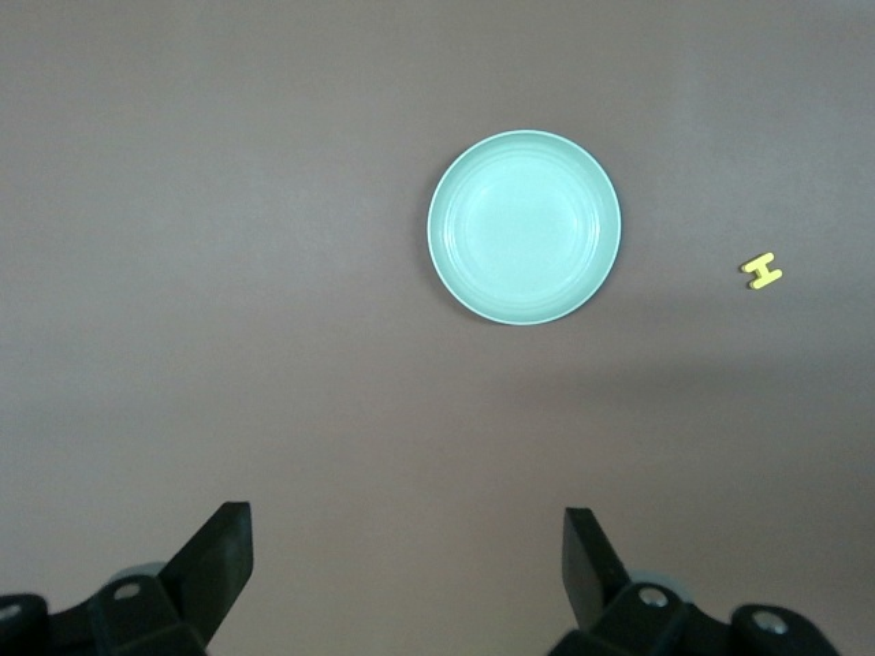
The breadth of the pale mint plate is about 7.9 in.
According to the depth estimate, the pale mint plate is 22.4 in from the camera.
